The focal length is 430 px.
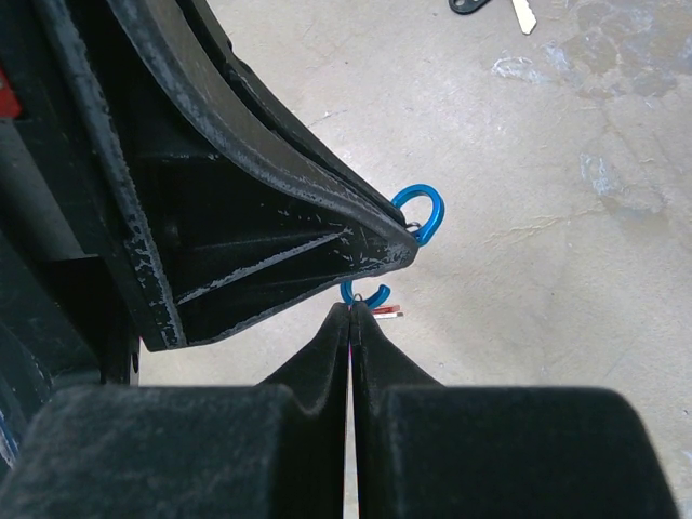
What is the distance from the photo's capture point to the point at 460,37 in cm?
25.5

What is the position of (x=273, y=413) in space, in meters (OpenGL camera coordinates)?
(-0.006, -0.012, -0.034)

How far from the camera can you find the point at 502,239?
23.5 cm

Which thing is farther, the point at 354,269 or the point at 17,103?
the point at 354,269

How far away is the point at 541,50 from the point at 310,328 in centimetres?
21.1

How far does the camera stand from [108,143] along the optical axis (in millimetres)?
63

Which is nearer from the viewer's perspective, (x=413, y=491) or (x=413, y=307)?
(x=413, y=491)

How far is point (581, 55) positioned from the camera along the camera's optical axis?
0.765ft

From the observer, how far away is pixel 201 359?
0.935 feet

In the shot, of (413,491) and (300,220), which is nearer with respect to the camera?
(413,491)

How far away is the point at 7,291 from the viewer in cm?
6.9

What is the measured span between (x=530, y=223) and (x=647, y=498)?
0.721ft

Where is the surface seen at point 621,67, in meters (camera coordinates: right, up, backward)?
(0.145, 0.107, -0.226)

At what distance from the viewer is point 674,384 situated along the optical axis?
0.667ft

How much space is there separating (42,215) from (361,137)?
0.22 metres

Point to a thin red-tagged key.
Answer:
(381, 310)

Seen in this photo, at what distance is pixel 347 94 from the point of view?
274 millimetres

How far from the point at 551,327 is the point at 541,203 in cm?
6.7
